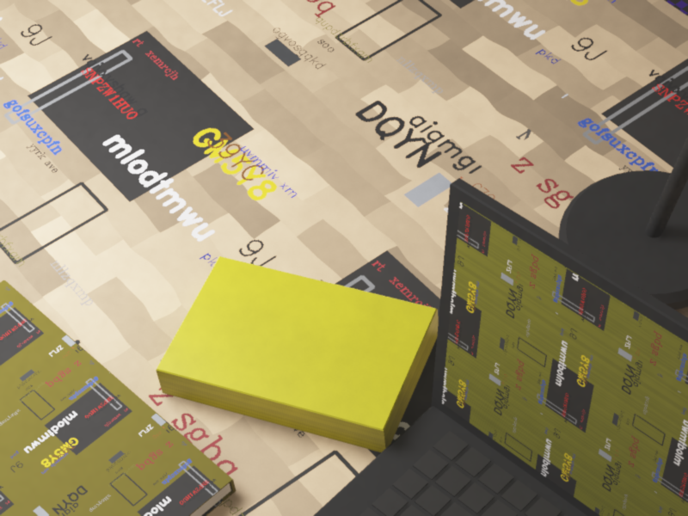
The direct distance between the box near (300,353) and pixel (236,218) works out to 16 cm.
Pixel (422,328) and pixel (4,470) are 29 cm apart.
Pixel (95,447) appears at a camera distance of 106 cm.
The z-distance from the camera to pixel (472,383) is 102 cm.
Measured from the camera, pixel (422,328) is 109 cm away.
